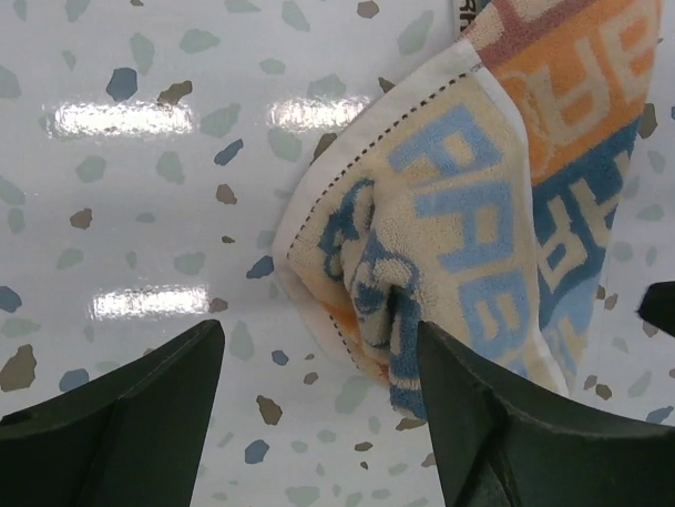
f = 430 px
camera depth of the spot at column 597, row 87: 20.3cm
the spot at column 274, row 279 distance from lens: 22.0cm
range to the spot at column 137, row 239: 20.6cm
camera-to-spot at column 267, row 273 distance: 21.9cm
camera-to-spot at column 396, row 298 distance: 17.6cm
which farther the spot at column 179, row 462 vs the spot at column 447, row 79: the spot at column 447, row 79
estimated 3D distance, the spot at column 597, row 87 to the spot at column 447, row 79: 8.1cm
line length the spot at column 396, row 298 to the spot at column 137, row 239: 12.5cm
